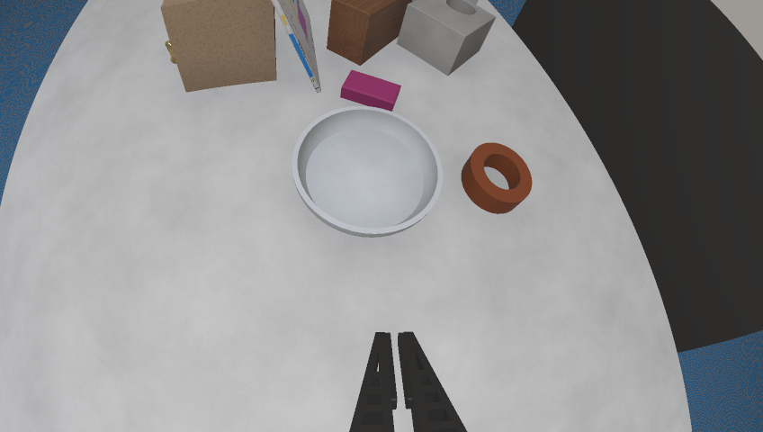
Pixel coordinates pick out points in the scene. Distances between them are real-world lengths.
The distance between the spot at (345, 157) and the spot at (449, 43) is 0.152 m.
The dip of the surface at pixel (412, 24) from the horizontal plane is 90°.
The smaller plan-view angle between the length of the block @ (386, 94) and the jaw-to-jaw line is 17°.
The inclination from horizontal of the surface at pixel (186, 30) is 90°.
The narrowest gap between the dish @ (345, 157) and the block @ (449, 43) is 0.100 m.
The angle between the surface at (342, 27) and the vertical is 0°.
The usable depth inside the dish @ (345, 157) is 0.016 m.
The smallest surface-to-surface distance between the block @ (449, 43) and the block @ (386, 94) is 0.064 m.
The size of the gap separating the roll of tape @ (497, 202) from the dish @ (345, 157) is 0.024 m.
